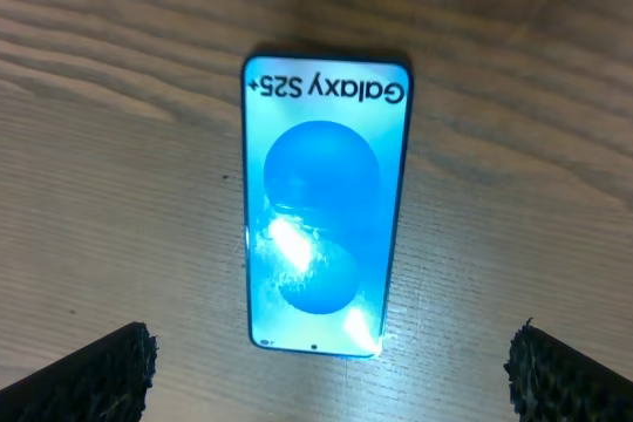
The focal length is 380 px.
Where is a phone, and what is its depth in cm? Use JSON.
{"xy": [327, 104], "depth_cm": 16.9}
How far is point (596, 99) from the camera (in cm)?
16.5
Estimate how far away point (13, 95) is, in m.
0.191
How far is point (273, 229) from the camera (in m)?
0.192
